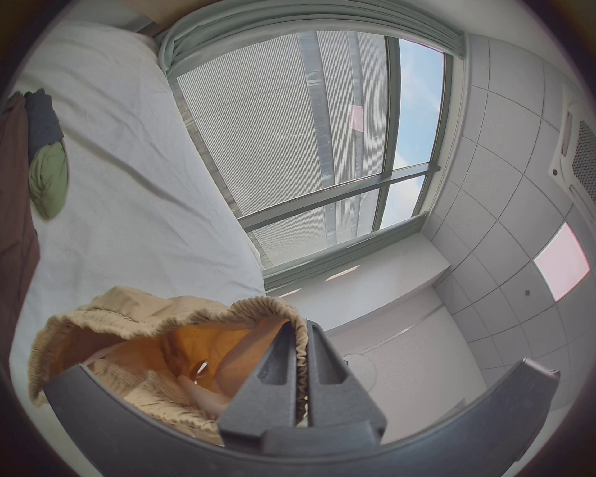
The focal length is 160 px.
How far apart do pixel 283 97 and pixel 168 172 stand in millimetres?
914

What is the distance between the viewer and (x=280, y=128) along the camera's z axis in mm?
1053

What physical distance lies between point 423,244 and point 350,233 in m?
1.438

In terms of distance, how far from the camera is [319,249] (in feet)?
6.819

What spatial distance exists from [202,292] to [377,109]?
5.913 feet

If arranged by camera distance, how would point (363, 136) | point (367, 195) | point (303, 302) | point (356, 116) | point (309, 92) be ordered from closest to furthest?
point (309, 92) → point (356, 116) → point (363, 136) → point (367, 195) → point (303, 302)

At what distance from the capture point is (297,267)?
1967mm

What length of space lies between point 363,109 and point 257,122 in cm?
89.0

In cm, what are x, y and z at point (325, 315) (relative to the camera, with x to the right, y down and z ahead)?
(36.2, 99.4, 194.8)

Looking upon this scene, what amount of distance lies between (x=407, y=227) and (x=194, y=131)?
282.8cm

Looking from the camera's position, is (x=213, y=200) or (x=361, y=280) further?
(x=361, y=280)

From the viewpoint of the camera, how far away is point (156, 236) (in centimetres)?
38.3

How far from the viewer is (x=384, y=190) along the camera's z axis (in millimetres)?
1736

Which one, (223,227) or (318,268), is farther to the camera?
(318,268)

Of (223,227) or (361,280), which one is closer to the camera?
(223,227)

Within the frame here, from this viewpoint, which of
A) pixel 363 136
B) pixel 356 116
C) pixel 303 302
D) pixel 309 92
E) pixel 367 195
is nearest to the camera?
pixel 309 92

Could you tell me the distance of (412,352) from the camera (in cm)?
185.2

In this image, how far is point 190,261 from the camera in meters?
0.526

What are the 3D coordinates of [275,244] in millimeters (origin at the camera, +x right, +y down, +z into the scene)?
(-241, 60, 1761)

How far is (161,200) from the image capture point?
0.441 m

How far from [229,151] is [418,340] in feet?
11.356

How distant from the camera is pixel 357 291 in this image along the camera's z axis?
2.061 m

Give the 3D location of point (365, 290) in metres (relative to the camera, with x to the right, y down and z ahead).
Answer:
(0.928, 0.704, 2.053)
